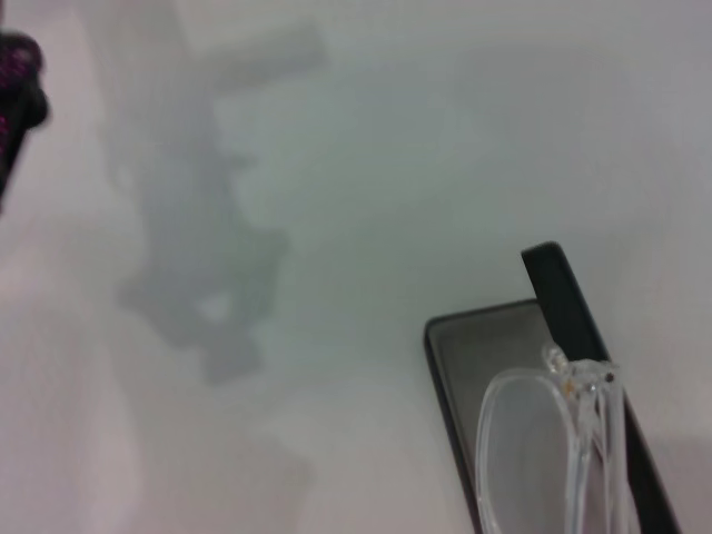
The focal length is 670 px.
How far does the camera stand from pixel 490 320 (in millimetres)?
338

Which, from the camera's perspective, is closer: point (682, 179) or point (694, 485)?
point (694, 485)

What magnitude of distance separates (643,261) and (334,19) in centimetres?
26.0

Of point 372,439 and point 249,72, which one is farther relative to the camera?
point 249,72

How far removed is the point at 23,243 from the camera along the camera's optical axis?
0.372 m

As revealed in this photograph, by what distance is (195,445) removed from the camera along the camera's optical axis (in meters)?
0.316

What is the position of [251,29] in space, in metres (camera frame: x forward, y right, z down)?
(0.461, -0.076, -0.163)

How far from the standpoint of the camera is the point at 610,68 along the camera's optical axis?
0.442 meters

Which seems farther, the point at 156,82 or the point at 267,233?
the point at 156,82

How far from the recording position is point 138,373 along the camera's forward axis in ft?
1.094

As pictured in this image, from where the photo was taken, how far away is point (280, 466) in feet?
1.025

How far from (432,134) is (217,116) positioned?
134 millimetres

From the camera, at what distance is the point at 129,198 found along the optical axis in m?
0.389

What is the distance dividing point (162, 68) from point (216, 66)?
0.113ft

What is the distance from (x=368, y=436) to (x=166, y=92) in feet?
0.838

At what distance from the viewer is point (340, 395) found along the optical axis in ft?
1.083

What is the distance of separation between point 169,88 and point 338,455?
26.0 centimetres

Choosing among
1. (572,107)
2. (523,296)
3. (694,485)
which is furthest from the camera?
(572,107)

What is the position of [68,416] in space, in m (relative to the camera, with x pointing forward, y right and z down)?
(0.322, -0.139, 0.070)

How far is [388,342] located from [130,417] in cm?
13.0

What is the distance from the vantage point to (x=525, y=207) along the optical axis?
38.6 centimetres

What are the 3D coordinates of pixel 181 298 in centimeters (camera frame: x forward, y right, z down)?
(35.5, -9.5, 1.6)

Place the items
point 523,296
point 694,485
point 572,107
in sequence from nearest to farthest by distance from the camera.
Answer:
point 694,485 → point 523,296 → point 572,107
